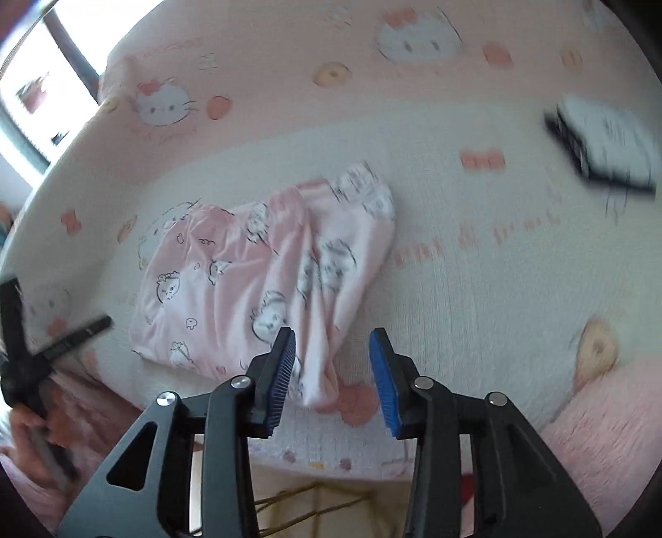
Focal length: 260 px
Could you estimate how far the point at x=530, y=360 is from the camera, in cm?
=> Around 17.5cm.
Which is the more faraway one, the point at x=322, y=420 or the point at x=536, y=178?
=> The point at x=536, y=178.
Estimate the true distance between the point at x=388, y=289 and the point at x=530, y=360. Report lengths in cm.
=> Around 16.5cm.
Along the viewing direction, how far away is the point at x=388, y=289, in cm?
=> Around 25.3cm.
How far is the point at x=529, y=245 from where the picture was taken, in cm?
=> Around 22.6cm.
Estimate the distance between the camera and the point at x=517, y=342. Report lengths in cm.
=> Around 18.8cm.
